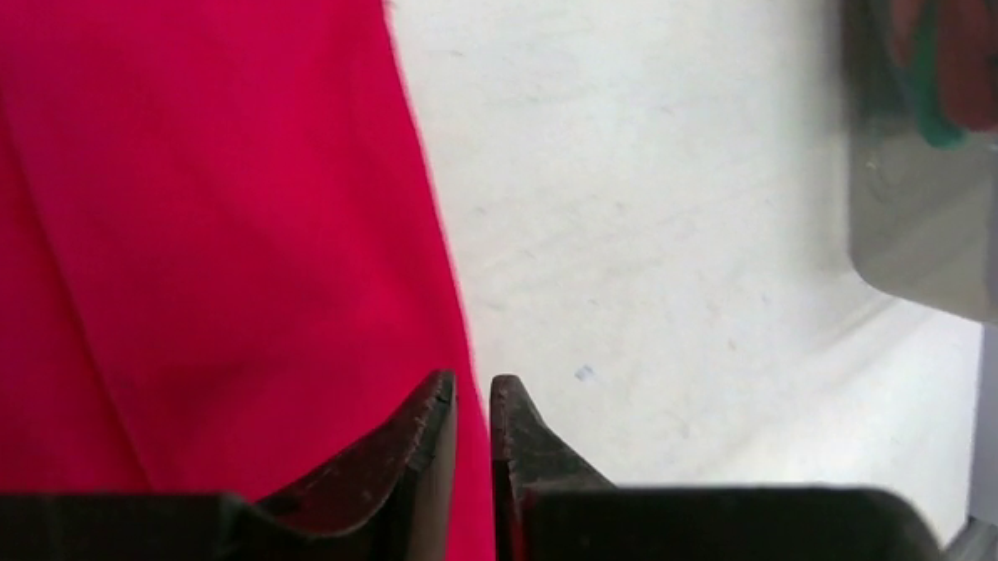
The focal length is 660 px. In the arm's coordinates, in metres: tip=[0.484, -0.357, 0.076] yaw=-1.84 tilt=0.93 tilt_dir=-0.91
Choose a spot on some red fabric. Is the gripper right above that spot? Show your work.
Red fabric: pixel (213, 278)
Spot straight below the gripper: (376, 350)
Offset right in the image: about -0.042 m
Offset up in the image: about 0.024 m
Image right, in the arm's axes = (cos(yaw), sin(yaw)) = (cos(-1.84), sin(-1.84)) = (-0.266, -0.964)
Image up, in the arm's axes = (-sin(yaw), cos(yaw)) = (0.964, -0.266)
Move = offset right * image right + offset up * image up = -0.042 * (-0.266, -0.964) + 0.024 * (0.964, -0.266) = (0.034, 0.034) m
Target = tip + move = (0.484, -0.357) + (0.034, 0.034) = (0.518, -0.323) m
Distance to move = sqrt(0.034^2 + 0.034^2) = 0.048 m
Lined up (within 0.02 m)? 0.048 >= 0.02, so no
